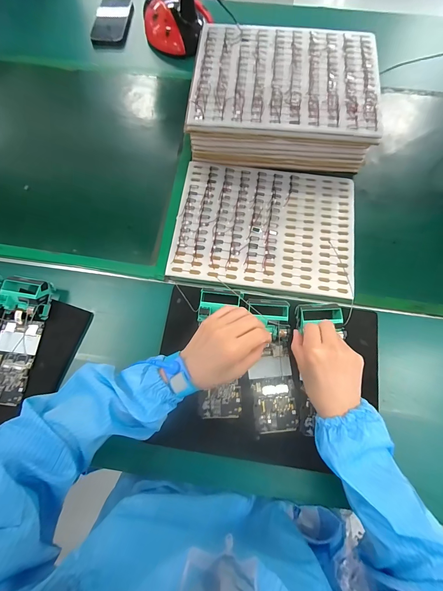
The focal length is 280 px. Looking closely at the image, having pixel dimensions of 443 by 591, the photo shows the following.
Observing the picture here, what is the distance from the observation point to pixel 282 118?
0.452 meters

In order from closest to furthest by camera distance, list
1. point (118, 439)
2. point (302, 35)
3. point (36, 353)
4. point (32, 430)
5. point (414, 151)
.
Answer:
point (32, 430), point (118, 439), point (36, 353), point (302, 35), point (414, 151)

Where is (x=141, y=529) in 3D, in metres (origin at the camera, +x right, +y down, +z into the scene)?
(-0.078, 0.226, 0.270)

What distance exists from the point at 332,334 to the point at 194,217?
0.310m

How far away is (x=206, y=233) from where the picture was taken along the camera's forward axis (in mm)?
499

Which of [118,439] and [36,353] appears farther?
[36,353]

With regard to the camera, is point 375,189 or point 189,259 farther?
point 375,189

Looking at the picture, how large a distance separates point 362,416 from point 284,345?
15.2 cm

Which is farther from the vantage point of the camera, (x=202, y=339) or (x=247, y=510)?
(x=247, y=510)

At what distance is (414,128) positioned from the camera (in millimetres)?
576

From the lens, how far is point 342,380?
1.097 ft

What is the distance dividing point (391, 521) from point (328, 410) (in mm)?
115

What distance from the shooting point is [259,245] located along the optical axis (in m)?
0.493

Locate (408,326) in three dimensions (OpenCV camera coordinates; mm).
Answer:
(423, 70, 633)

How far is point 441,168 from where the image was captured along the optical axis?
54.6 centimetres

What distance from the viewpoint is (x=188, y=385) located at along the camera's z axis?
13.18 inches

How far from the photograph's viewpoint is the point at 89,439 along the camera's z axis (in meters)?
0.309

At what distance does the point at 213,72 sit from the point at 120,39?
0.374 meters

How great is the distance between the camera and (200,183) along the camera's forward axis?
0.532 m

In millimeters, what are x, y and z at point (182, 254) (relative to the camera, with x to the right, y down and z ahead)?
(-68, -72, 487)

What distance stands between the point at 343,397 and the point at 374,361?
15.3cm

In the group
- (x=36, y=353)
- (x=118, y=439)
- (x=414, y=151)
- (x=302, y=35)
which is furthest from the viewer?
(x=414, y=151)

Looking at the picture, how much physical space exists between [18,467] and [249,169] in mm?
554
